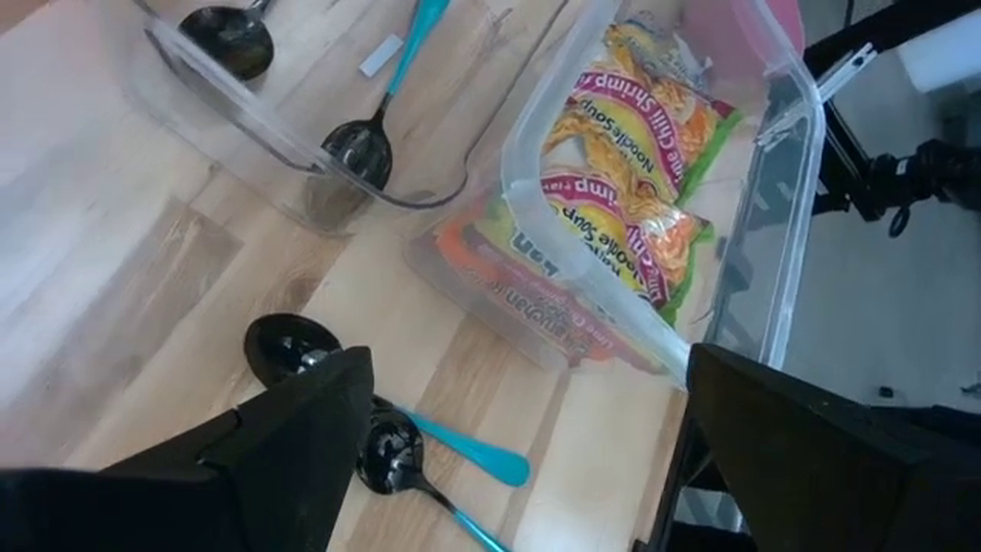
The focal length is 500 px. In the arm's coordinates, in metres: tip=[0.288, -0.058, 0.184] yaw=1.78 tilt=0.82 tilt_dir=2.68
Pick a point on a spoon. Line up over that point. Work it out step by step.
Spoon: pixel (390, 459)
Going straight down, the gripper lands at: (312, 394)
Gap right in the image ≈ 0.039 m
Gap up in the image ≈ -0.034 m
Image right, in the arm's axes = (cos(yaw), sin(yaw)) = (cos(1.78), sin(1.78)) = (-0.208, 0.978)
Image up, in the arm's axes = (-sin(yaw), cos(yaw)) = (-0.978, -0.208)
Move = gap right × image right + gap up × image up = 0.039 × (-0.208, 0.978) + (-0.034) × (-0.978, -0.208) = (0.025, 0.045) m
New position = tip + move = (0.288, -0.058) + (0.025, 0.045) = (0.313, -0.013) m
Distance to move = √(0.025² + 0.045²) = 0.051 m
Already lined up (within 0.02 m)? 0.051 ≥ 0.02, so no
